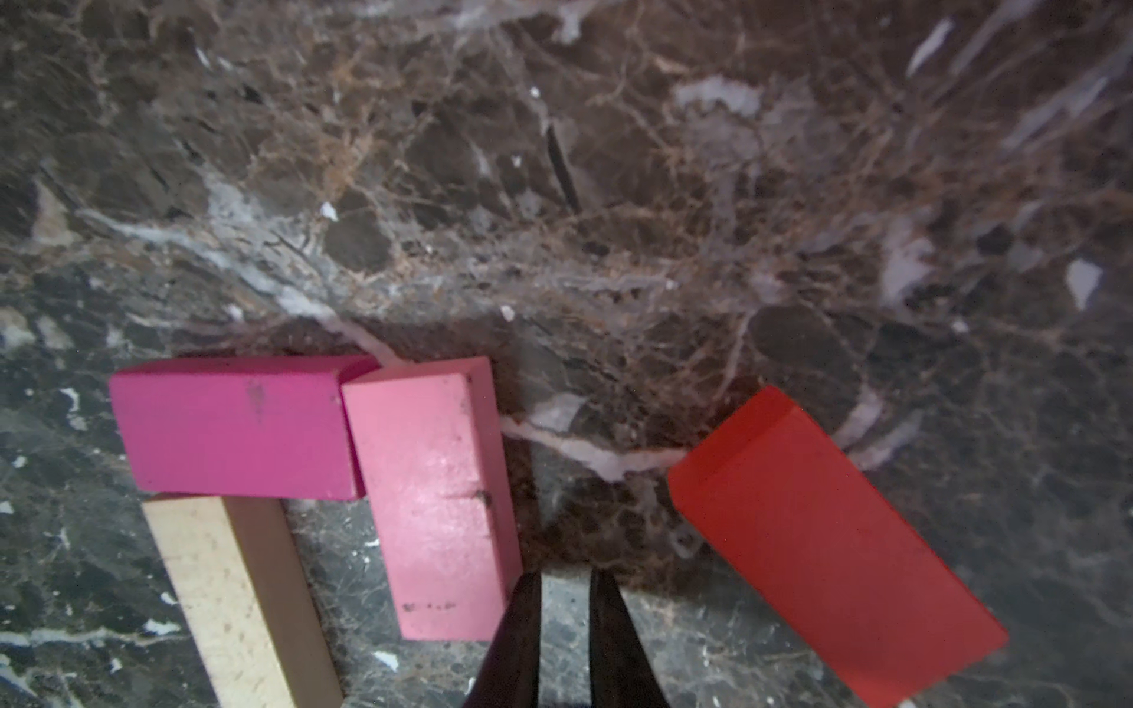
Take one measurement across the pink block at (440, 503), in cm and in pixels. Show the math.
Real size ~ 3.1 cm
Edges: (372, 514), (510, 493)
Apparent size = sqrt((510 - 372)**2 + (514 - 493)**2) = 140 px
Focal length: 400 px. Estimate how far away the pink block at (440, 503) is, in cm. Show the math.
Depth = focal length * real size / apparent size = 400 * 3.1 / 140 = 8.9 cm
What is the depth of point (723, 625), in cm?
10.0
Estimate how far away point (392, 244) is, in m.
0.091
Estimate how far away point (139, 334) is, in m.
0.106
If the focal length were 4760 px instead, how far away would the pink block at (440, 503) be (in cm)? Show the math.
Depth = focal length * real size / apparent size = 4760 * 3.1 / 140 = 105.4 cm
